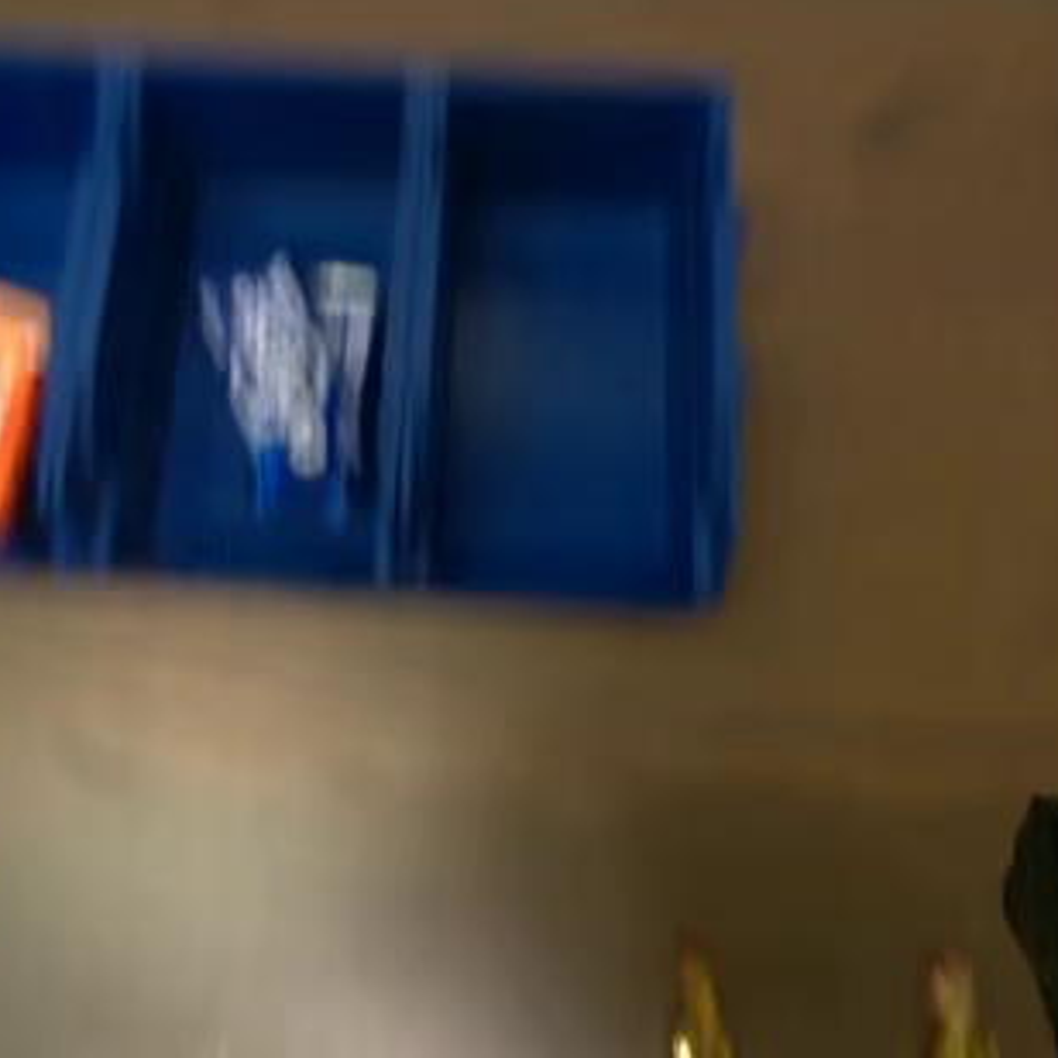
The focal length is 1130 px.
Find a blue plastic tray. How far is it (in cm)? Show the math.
Pixel: (104, 176)
Edge pixels: (220, 570), (251, 60)
Apparent size = √((251 - 220)² + (570 - 60)²) = 511 px
Physical size ≈ 16.6 cm
Depth = focal length × physical size / apparent size = 1130 × 16.6 / 511 = 36.7 cm
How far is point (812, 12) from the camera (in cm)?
47.2
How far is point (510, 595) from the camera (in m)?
0.360
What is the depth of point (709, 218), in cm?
35.2
